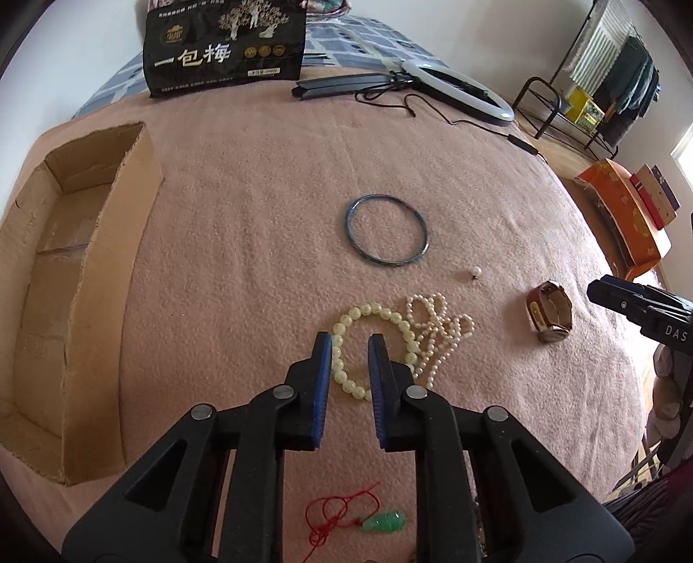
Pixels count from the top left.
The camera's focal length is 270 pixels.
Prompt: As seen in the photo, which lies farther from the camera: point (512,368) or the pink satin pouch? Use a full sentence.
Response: I can't tell, because I don't see any pink satin pouch.

Prompt: Let me know the depth of point (406,482). Use a full sentence.
Response: Point (406,482) has a depth from the camera of 126 mm.

Prompt: Is it point (319,398) or point (225,195) that's farther from the camera? Use a full sentence.
Response: In terms of distance to the camera, between point (319,398) and point (225,195) the larger belongs to point (225,195).

Prompt: how far is the loose pearl at (476,272) from point (230,341) in real life
Use a full sentence.
Response: Measured in 3D, the distance from point (230,341) to the loose pearl at (476,272) is 192 mm.

